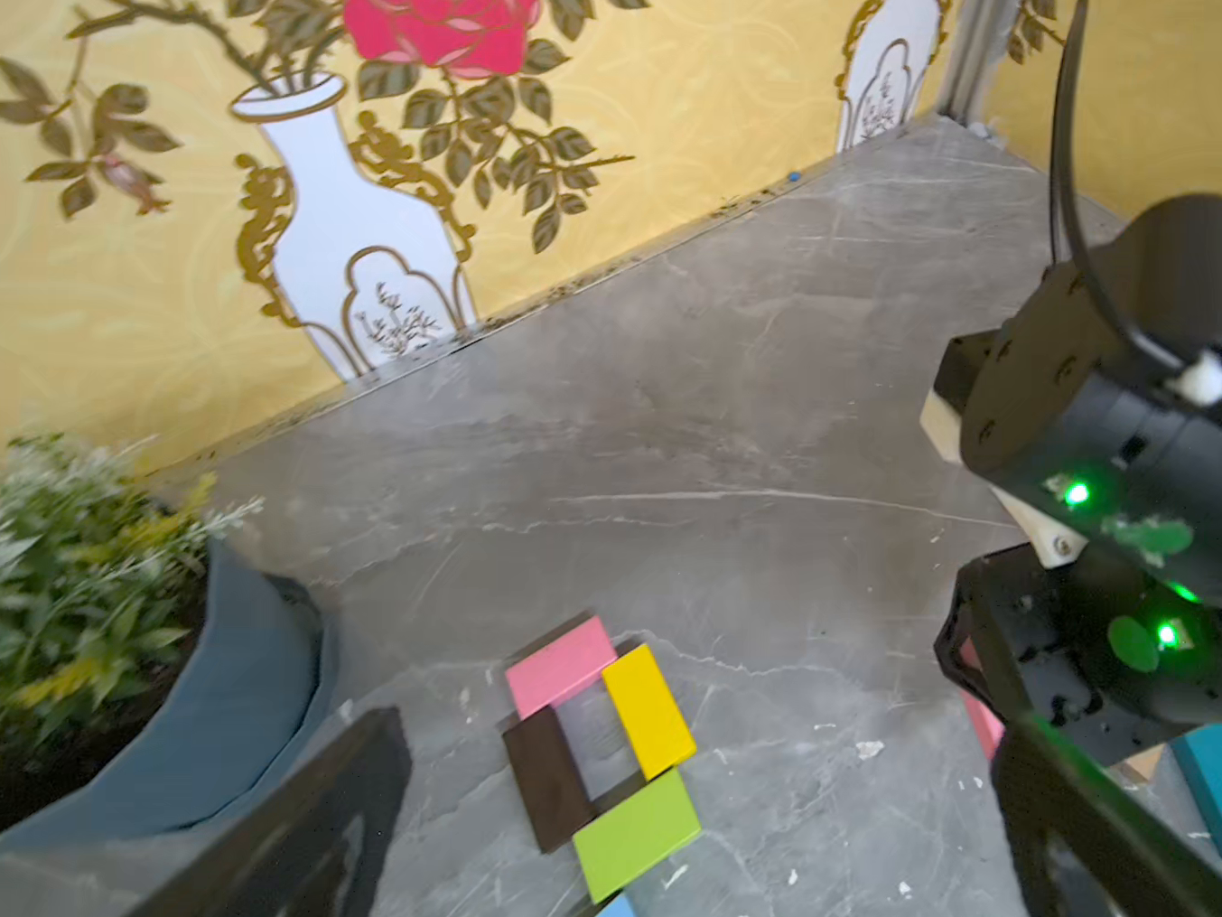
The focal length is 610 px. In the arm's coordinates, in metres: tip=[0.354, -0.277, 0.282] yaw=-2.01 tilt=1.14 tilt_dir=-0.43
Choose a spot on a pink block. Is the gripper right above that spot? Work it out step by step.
Pink block: pixel (566, 665)
Where the gripper would land: (699, 860)
Error right in the picture ≈ -0.076 m
Error up in the picture ≈ 0.086 m
Picture right, in the arm's axes = (cos(yaw), sin(yaw)) = (cos(-2.01), sin(-2.01)) = (-0.425, -0.905)
Picture up, in the arm's axes = (-sin(yaw), cos(yaw)) = (0.905, -0.425)
Move = error right * picture right + error up * picture up = -0.076 * (-0.425, -0.905) + 0.086 * (0.905, -0.425) = (0.110, 0.032) m
New position = tip + move = (0.354, -0.277) + (0.110, 0.032) = (0.464, -0.245) m
Length of the move = sqrt(0.110^2 + 0.032^2) = 0.115 m
Lined up (within 0.02 m)? 0.115 >= 0.02, so no
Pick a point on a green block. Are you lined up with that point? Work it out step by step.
Green block: pixel (650, 823)
Where the gripper would land: (699, 860)
Error right in the picture ≈ -0.024 m
Error up in the picture ≈ 0.014 m
Picture right, in the arm's axes = (cos(yaw), sin(yaw)) = (cos(-2.01), sin(-2.01)) = (-0.425, -0.905)
Picture up, in the arm's axes = (-sin(yaw), cos(yaw)) = (0.905, -0.425)
Move = error right * picture right + error up * picture up = -0.024 * (-0.425, -0.905) + 0.014 * (0.905, -0.425) = (0.023, 0.016) m
New position = tip + move = (0.354, -0.277) + (0.023, 0.016) = (0.377, -0.261) m
Length of the move = sqrt(0.023^2 + 0.016^2) = 0.028 m
Lined up (within 0.02 m)? 0.028 >= 0.02, so no
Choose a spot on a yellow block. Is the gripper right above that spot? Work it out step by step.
Yellow block: pixel (638, 687)
Where the gripper would land: (699, 860)
Error right in the picture ≈ -0.034 m
Error up in the picture ≈ 0.074 m
Picture right, in the arm's axes = (cos(yaw), sin(yaw)) = (cos(-2.01), sin(-2.01)) = (-0.425, -0.905)
Picture up, in the arm's axes = (-sin(yaw), cos(yaw)) = (0.905, -0.425)
Move = error right * picture right + error up * picture up = -0.034 * (-0.425, -0.905) + 0.074 * (0.905, -0.425) = (0.081, -0.001) m
New position = tip + move = (0.354, -0.277) + (0.081, -0.001) = (0.435, -0.278) m
Length of the move = sqrt(0.081^2 + (-0.001)^2) = 0.081 m
Lined up (within 0.02 m)? 0.081 >= 0.02, so no
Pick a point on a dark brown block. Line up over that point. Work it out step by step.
Dark brown block: pixel (548, 778)
Where the gripper would land: (699, 860)
Error right in the picture ≈ -0.079 m
Error up in the picture ≈ 0.032 m
Picture right, in the arm's axes = (cos(yaw), sin(yaw)) = (cos(-2.01), sin(-2.01)) = (-0.425, -0.905)
Picture up, in the arm's axes = (-sin(yaw), cos(yaw)) = (0.905, -0.425)
Move = error right * picture right + error up * picture up = -0.079 * (-0.425, -0.905) + 0.032 * (0.905, -0.425) = (0.063, 0.058) m
New position = tip + move = (0.354, -0.277) + (0.063, 0.058) = (0.417, -0.219) m
Length of the move = sqrt(0.063^2 + 0.058^2) = 0.086 m
Lined up already (within 0.02 m)? 0.086 >= 0.02, so no
